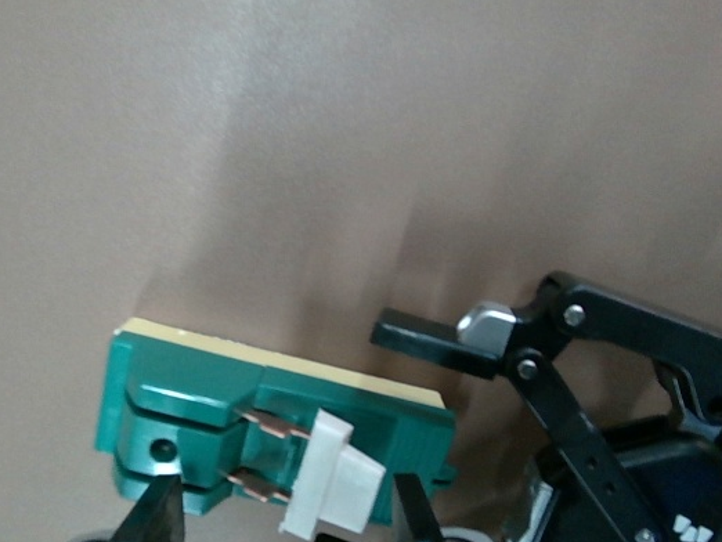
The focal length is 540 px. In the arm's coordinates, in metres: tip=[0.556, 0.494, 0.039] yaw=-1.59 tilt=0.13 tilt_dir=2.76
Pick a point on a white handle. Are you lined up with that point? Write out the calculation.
White handle: at (335, 490)
Where the gripper would land: (283, 503)
Offset right in the picture ~ 0.016 m
Offset up in the picture ~ 0.006 m
Picture right, in the arm's axes = (cos(yaw), sin(yaw)) = (cos(-1.59), sin(-1.59)) = (-0.019, -1.000)
Picture up, in the arm's axes = (-sin(yaw), cos(yaw)) = (1.000, -0.019)
Move = offset right * picture right + offset up * picture up = 0.016 * (-0.019, -1.000) + 0.006 * (1.000, -0.019) = (0.006, -0.016) m
Goal = tip + move = (0.556, 0.494) + (0.006, -0.016) = (0.562, 0.478) m
Distance to move = sqrt(0.006**2 + (-0.016)**2) = 0.017 m
Lined up (within 0.02 m)? 0.017 < 0.02, so yes
